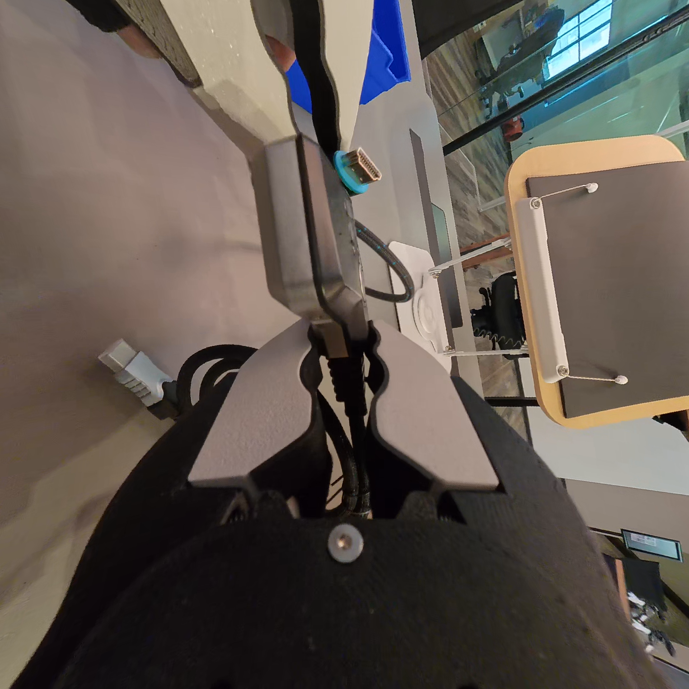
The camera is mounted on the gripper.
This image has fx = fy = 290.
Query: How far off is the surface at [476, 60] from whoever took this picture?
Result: 179.5 inches
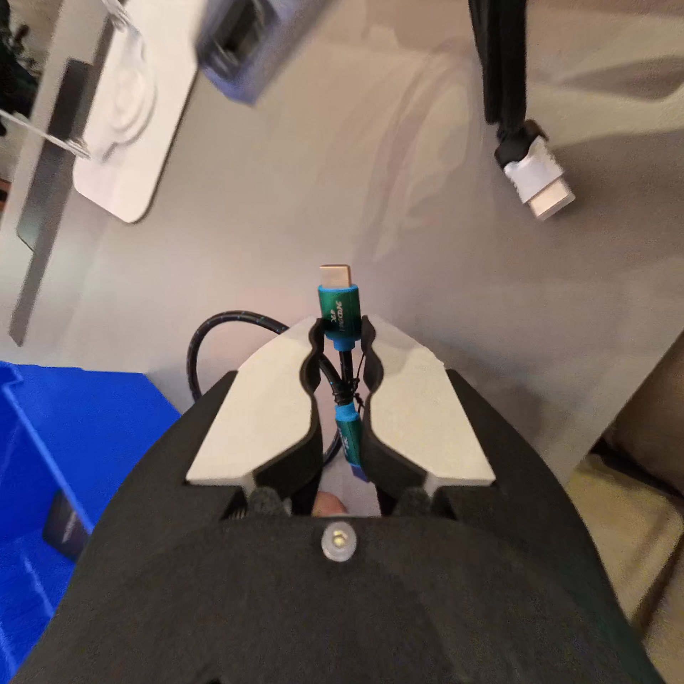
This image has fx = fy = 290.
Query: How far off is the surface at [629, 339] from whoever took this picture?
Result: 5.4 inches
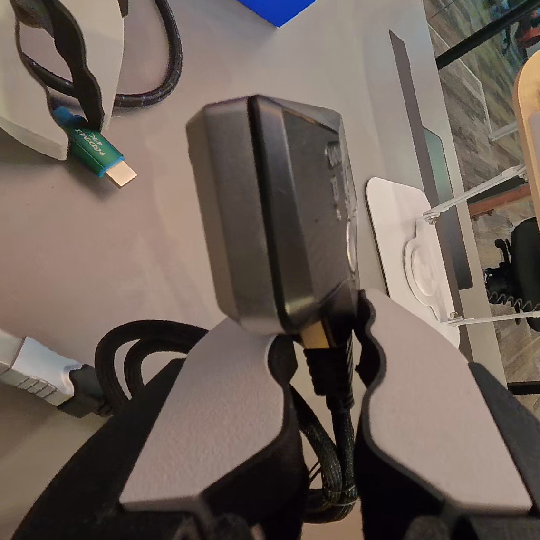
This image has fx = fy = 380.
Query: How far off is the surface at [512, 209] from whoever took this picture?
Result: 143.9 inches
